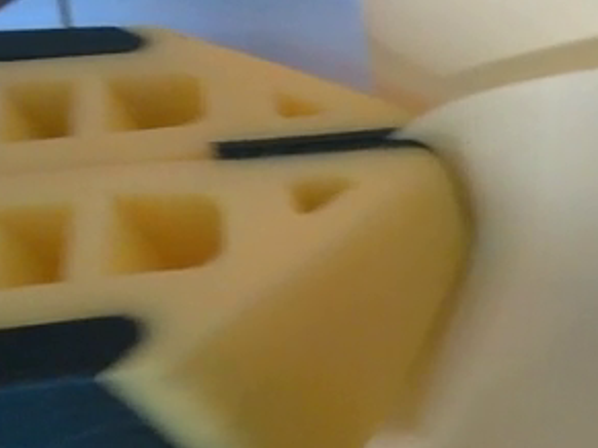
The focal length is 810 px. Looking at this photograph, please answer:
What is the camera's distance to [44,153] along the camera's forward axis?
8.0 centimetres

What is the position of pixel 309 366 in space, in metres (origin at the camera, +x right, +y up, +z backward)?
(0.001, -0.013, -0.072)

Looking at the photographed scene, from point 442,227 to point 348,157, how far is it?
12 mm

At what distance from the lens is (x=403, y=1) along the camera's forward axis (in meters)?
0.093

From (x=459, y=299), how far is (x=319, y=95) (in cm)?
2.6

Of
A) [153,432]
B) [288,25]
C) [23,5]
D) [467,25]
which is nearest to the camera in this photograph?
[153,432]

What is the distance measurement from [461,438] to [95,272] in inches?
1.81

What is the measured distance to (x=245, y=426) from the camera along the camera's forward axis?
0.068 meters

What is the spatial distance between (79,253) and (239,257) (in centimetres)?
1.3

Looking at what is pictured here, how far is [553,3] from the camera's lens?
77mm

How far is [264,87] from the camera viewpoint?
0.088 m

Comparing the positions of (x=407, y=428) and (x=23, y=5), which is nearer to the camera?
(x=407, y=428)

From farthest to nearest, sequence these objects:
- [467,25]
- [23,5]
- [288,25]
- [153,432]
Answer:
[23,5] > [288,25] > [467,25] > [153,432]

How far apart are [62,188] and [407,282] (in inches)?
1.32

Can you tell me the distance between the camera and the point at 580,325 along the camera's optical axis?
2.98 inches

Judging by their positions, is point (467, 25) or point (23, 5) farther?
point (23, 5)

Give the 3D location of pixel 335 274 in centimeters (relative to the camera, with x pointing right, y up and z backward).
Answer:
(0.3, -0.4, -7.1)

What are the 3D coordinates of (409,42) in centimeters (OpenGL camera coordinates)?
(1.3, 2.0, -9.3)

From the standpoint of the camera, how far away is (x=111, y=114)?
87mm

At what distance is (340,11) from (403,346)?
44 mm

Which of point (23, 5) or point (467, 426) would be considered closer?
point (467, 426)

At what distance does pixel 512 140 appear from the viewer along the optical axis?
0.078m

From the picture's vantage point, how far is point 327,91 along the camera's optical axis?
0.088 m
